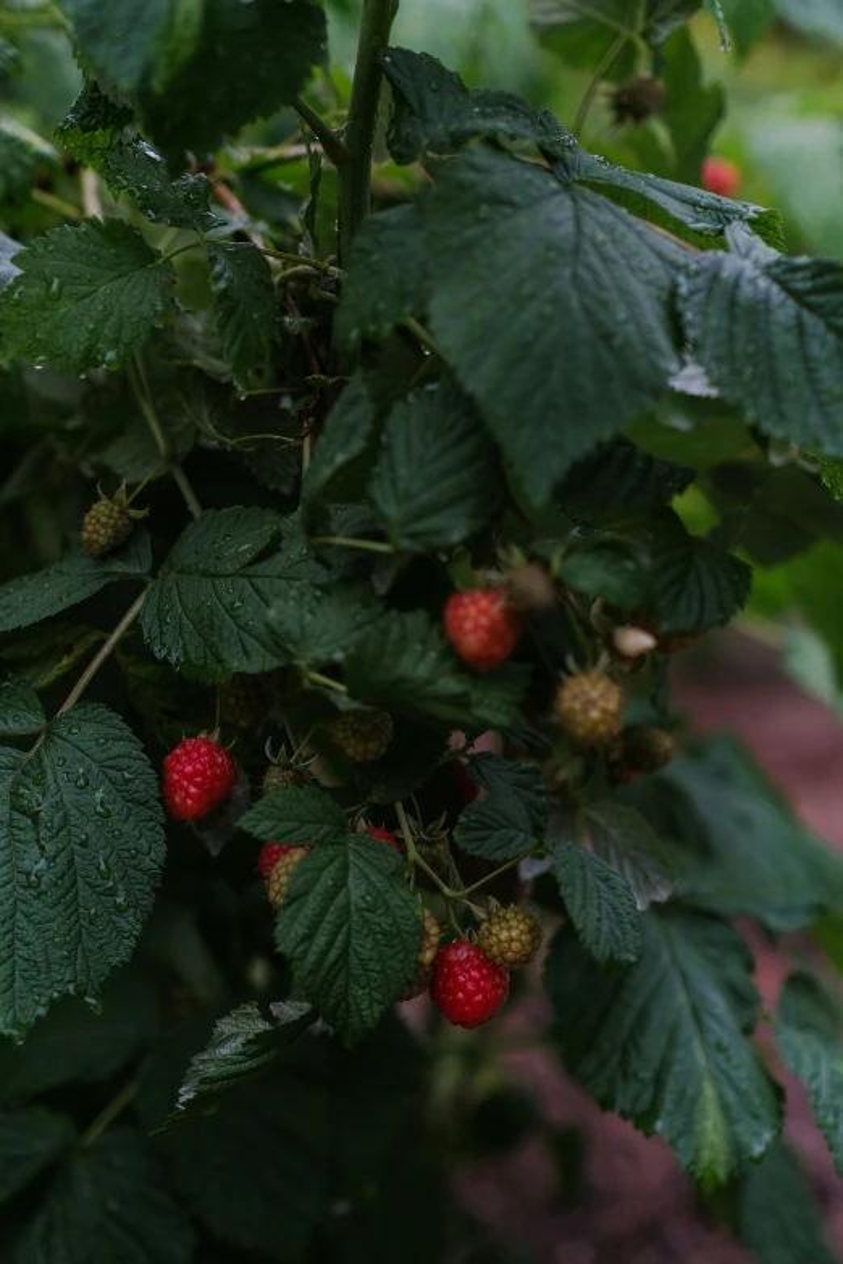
Jaw opening for the red berry on stem at <197, 778>, in centimetres?
2
need width of the green leaf at <548, 313>
Answer in centimetres.
7
What width must the gripper clear to close on the red raspberry at <467, 985>, in centimetres?
2
Report the depth value at the green leaf at <548, 313>. Answer in centimetres.
36
